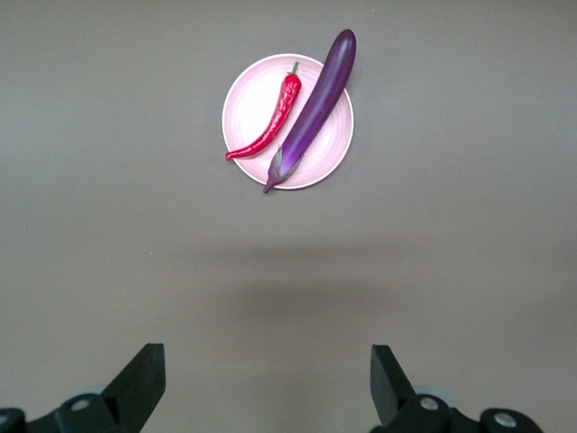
would 0.2 meters of forward travel leave the gripper short of the pink plate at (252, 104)
Yes or no?
Yes.

Along the approach direction, how far is the eggplant past the fingertips? Reply in plain English.
Moving straight along its axis, the tool tip reaches the level of the eggplant after 0.344 meters.

What translation, sideways and vertical only, points the jaws at the eggplant? Reply in plain English.
The in-plane displacement between the gripper axis and the eggplant amounts to 0.044 meters to the right and 0.202 meters up.

Measure how far the chili is from the gripper's fingertips. Reply in plain English.
The distance from the fingertips to the chili is 0.414 meters.

To grab the pink plate, do I steer left or right? Reply in plain English.
Horizontally, the pink plate is offset from the gripper to the left.

